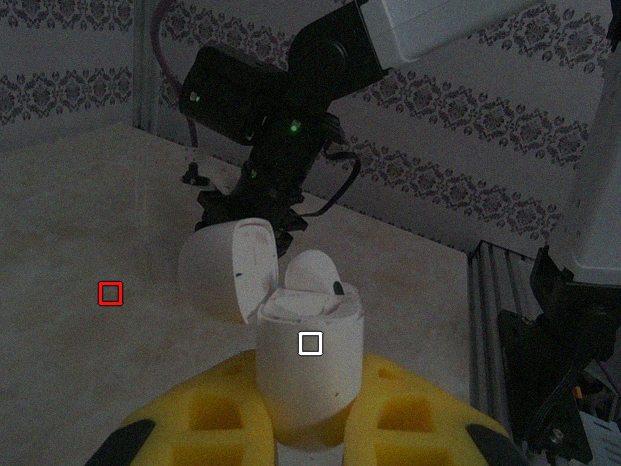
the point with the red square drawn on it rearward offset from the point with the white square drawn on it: 32.9 centimeters
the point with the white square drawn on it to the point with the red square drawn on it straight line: 39.0 centimeters
